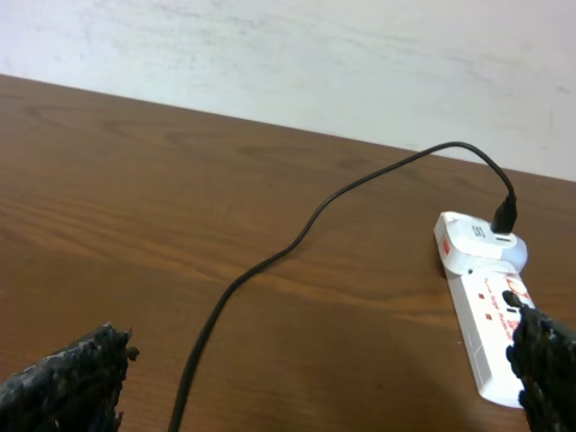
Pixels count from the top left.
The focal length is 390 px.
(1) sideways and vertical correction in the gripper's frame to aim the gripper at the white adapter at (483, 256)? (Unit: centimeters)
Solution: Right 14.7 centimeters, then down 9.8 centimeters
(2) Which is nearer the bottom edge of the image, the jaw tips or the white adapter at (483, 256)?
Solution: The jaw tips
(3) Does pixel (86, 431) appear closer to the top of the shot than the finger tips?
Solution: No
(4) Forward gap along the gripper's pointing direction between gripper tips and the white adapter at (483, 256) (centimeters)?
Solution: Approx. 21.4 centimeters
